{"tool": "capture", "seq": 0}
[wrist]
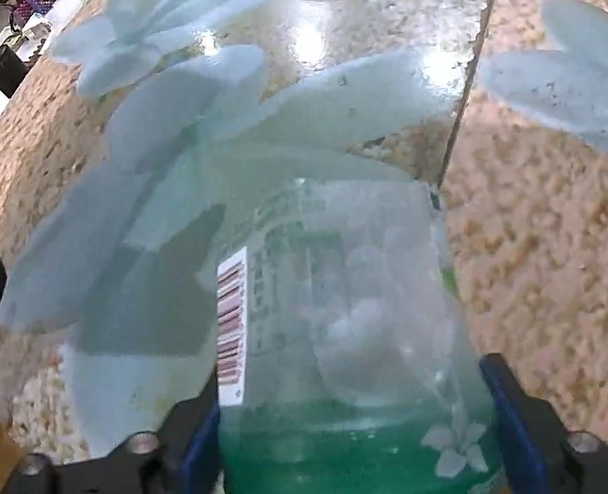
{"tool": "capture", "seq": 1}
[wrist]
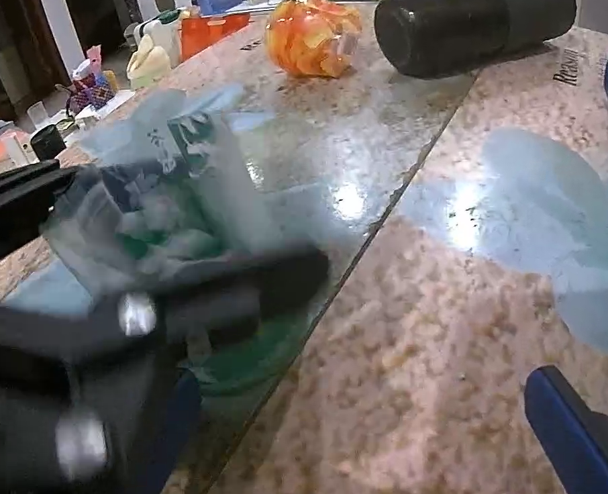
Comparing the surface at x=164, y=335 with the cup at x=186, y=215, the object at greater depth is the cup at x=186, y=215.
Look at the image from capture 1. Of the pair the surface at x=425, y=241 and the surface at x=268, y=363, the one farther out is the surface at x=425, y=241.
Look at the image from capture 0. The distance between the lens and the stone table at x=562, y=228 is 12.4 cm.
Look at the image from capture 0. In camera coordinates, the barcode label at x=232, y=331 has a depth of 8.6 cm.
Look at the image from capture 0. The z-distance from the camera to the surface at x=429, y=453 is 6.2 cm.
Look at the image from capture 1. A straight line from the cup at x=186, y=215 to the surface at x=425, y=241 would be 10.3 cm long.
